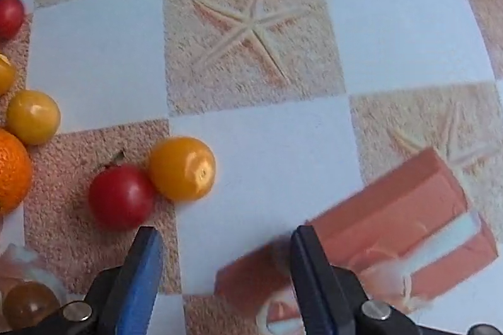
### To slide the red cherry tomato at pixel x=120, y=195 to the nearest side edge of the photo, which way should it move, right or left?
left

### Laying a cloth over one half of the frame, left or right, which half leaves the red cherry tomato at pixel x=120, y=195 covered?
left

